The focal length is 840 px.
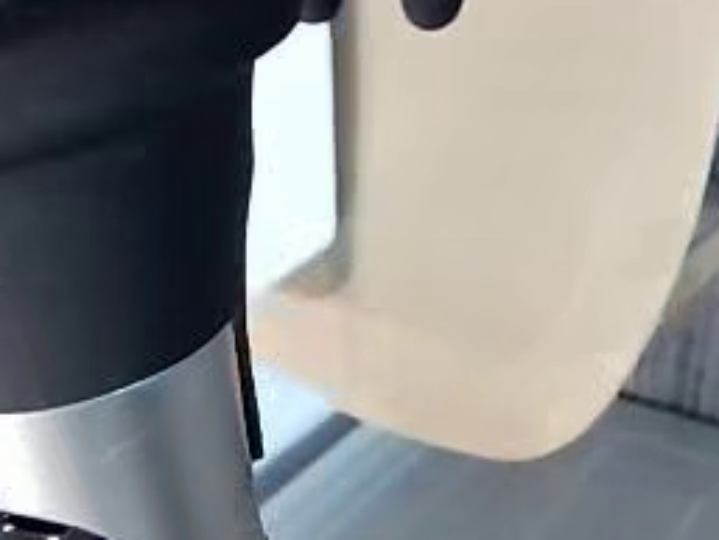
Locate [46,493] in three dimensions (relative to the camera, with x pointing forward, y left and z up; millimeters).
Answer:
(70, 26, -19)

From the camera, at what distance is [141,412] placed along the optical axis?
0.069m

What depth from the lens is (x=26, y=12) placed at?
4.9 cm

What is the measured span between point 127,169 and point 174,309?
14 mm

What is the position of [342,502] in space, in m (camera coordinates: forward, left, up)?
(0.665, 0.013, -0.178)

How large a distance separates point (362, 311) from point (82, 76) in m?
0.330

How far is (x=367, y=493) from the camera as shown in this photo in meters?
0.674

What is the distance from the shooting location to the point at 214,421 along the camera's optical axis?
76 mm

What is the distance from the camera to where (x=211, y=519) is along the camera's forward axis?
3.15 inches

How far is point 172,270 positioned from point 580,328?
273 mm

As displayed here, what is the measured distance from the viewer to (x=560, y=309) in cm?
32.1

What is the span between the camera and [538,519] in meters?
0.640

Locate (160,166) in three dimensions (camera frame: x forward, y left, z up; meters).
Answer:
(0.060, 0.014, 0.008)

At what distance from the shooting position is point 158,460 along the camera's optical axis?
73mm

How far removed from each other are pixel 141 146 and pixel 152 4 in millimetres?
10

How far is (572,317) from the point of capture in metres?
0.320
